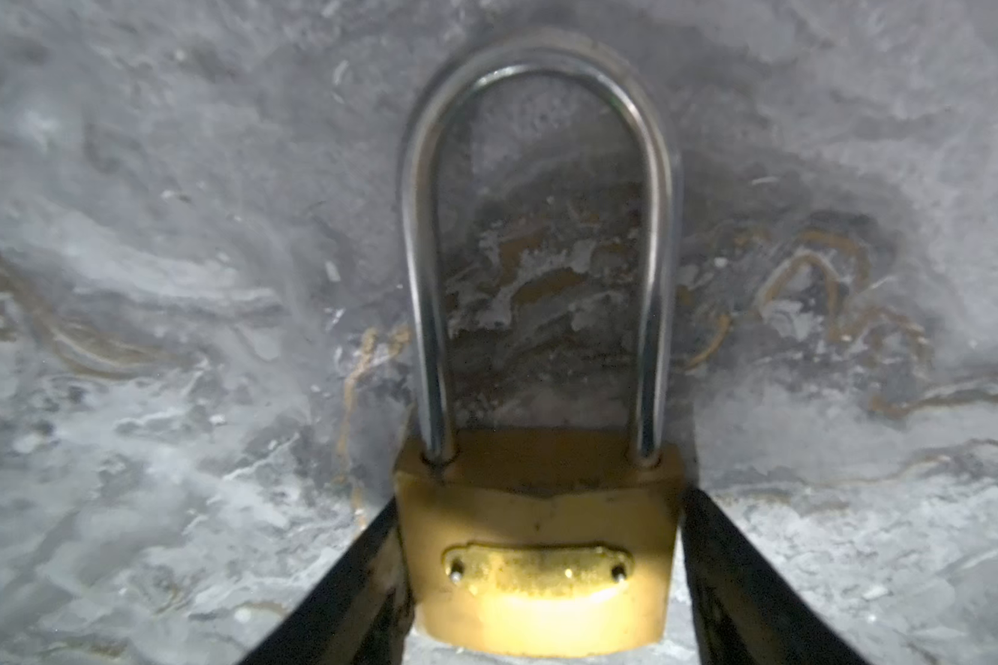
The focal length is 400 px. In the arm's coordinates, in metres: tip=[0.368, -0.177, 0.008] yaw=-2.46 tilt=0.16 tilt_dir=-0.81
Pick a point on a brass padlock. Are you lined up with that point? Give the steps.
Brass padlock: pixel (537, 548)
Going straight down, the gripper lands at: (547, 519)
Gap right in the picture ≈ -0.002 m
Gap up in the picture ≈ 0.007 m (measured parallel to the ground, though from here the point appears below the landing spot)
Picture right, in the arm's axes = (cos(yaw), sin(yaw)) = (cos(-2.46), sin(-2.46)) = (-0.777, -0.630)
Picture up, in the arm's axes = (-sin(yaw), cos(yaw)) = (0.630, -0.777)
Move = gap right * picture right + gap up * picture up = -0.002 * (-0.777, -0.630) + 0.007 * (0.630, -0.777) = (0.006, -0.004) m
Target = tip + move = (0.368, -0.177) + (0.006, -0.004) = (0.374, -0.181) m
Length of the move = sqrt(0.006^2 + (-0.004)^2) = 0.007 m
Lined up (within 0.02 m)? 0.007 < 0.02, so yes
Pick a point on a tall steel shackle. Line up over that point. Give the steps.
Tall steel shackle: pixel (540, 249)
Going straight down, the gripper lands at: (547, 519)
Gap right in the picture ≈ -0.001 m
Gap up in the picture ≈ 0.060 m
Picture right, in the arm's axes = (cos(yaw), sin(yaw)) = (cos(-2.46), sin(-2.46)) = (-0.777, -0.630)
Picture up, in the arm's axes = (-sin(yaw), cos(yaw)) = (0.630, -0.777)
Move = gap right * picture right + gap up * picture up = -0.001 * (-0.777, -0.630) + 0.060 * (0.630, -0.777) = (0.039, -0.046) m
Target = tip + move = (0.368, -0.177) + (0.039, -0.046) = (0.407, -0.223) m
Length of the move = sqrt(0.039^2 + (-0.046)^2) = 0.060 m
Lined up already (within 0.02 m)? 0.060 >= 0.02, so no
